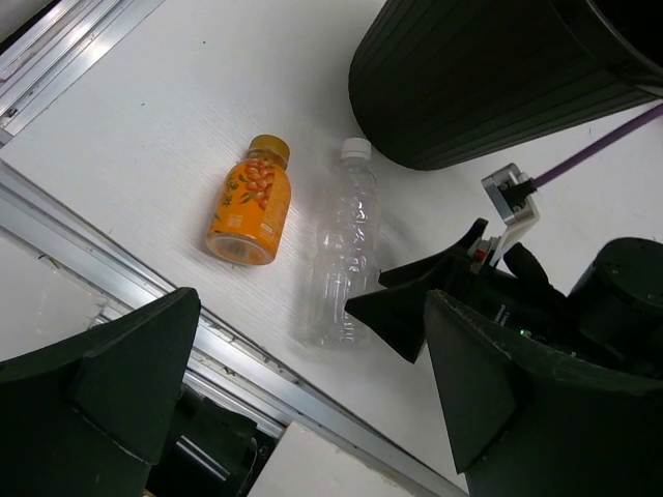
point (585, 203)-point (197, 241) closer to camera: point (197, 241)
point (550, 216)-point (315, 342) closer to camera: point (315, 342)
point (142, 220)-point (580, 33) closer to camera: point (580, 33)
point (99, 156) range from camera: 0.363 m
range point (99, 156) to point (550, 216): 0.545 m
